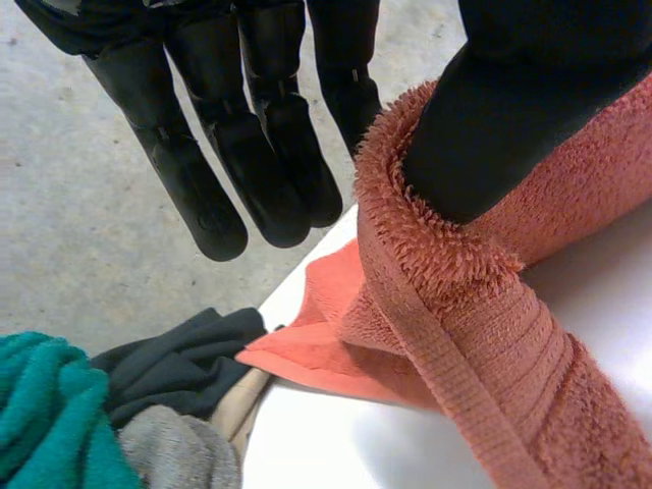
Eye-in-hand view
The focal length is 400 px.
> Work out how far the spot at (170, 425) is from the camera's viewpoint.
Roughly 283 millimeters.
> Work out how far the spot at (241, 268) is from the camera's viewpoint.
Roughly 627 millimeters.
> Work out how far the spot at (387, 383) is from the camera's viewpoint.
Roughly 237 millimeters.
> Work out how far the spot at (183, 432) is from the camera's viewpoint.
Roughly 277 millimeters.
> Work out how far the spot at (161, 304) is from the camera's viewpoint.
Roughly 589 millimeters.
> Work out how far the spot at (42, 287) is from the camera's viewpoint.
Roughly 539 millimeters.
